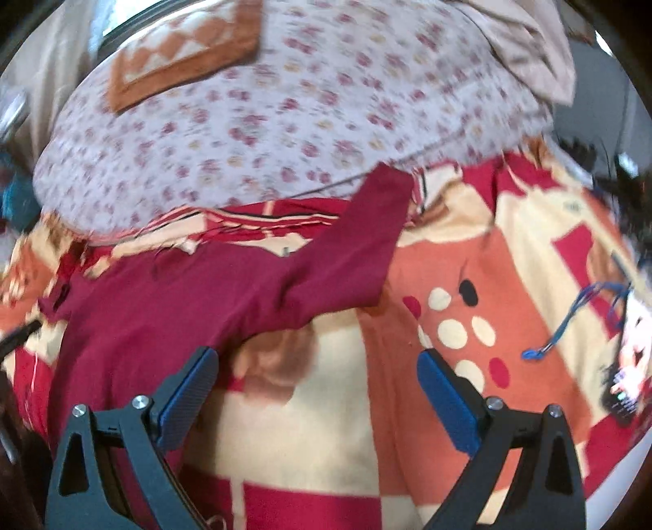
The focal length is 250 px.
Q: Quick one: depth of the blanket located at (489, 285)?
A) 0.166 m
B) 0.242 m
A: B
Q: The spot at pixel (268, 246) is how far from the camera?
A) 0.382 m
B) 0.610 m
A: A
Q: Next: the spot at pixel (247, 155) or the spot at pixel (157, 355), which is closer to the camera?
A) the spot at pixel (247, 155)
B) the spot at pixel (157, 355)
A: B
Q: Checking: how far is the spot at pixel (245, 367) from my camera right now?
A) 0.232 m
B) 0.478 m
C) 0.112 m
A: A
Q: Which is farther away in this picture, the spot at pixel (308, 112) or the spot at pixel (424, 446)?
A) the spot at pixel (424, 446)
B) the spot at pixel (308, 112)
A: B
